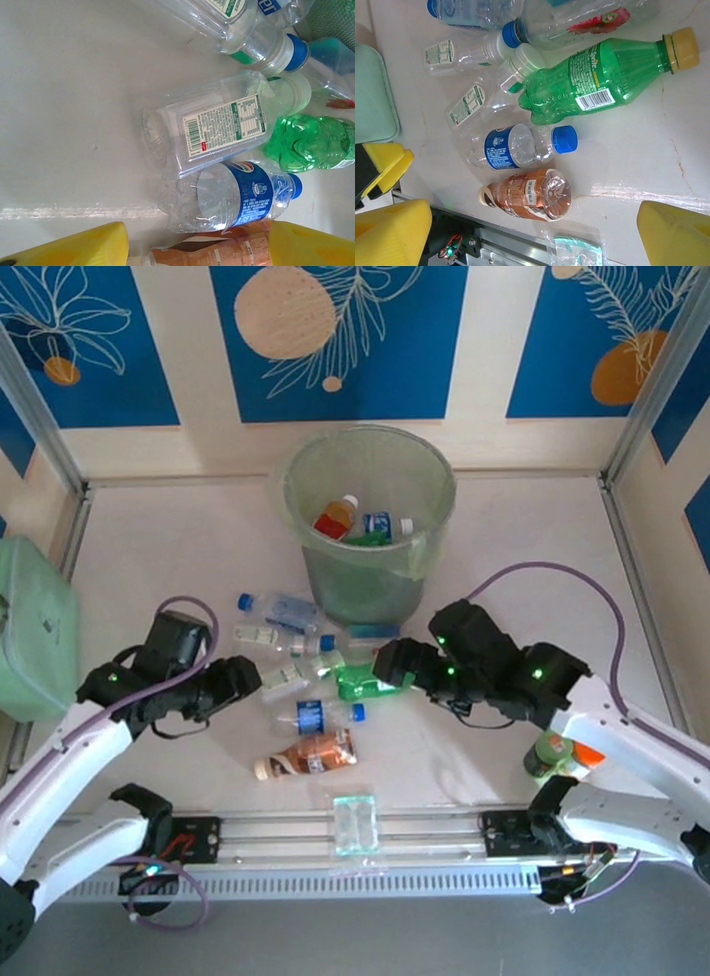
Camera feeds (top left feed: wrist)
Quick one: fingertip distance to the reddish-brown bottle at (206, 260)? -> about 12.4cm
